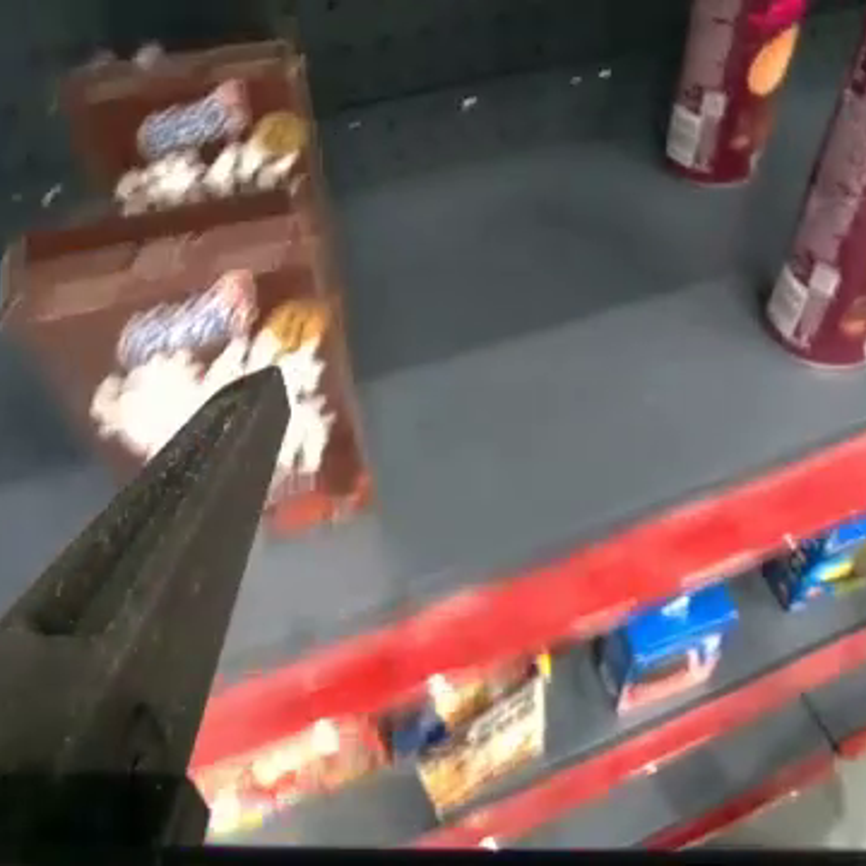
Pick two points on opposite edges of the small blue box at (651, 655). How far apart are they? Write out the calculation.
True size ≈ 13.0 cm
Endpoints: (601, 678), (738, 618)
Size in pixels = √((738 − 601)² + (678 − 618)²) = 150 px
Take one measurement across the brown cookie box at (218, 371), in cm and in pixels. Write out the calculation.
True size ≈ 8.9 cm
Endpoints: (60, 399), (344, 350)
Size in pixels = √((344 − 60)² + (399 − 350)²) = 288 px
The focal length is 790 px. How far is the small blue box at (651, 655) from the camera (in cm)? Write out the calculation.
Depth = focal length × true size ÷ size in pixels = 790 × 13.0 ÷ 150 = 68.5 cm
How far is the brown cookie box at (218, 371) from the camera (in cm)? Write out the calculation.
Depth = focal length × true size ÷ size in pixels = 790 × 8.9 ÷ 288 = 24.4 cm
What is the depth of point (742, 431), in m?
0.384
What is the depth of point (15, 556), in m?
0.331
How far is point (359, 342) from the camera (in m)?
0.410
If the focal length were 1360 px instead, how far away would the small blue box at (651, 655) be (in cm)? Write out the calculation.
Depth = focal length × true size ÷ size in pixels = 1360 × 13.0 ÷ 150 = 117.9 cm
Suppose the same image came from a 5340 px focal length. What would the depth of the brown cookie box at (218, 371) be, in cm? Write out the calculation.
Depth = focal length × true size ÷ size in pixels = 5340 × 8.9 ÷ 288 = 165.0 cm
